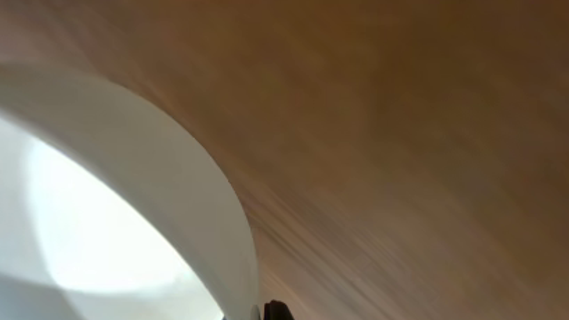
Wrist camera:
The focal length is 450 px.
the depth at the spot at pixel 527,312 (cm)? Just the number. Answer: 26.1
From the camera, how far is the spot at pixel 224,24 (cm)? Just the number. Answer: 23.1
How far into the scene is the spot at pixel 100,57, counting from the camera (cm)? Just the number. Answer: 24.1
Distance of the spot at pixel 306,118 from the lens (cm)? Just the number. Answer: 24.1
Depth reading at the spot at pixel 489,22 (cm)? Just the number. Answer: 22.1
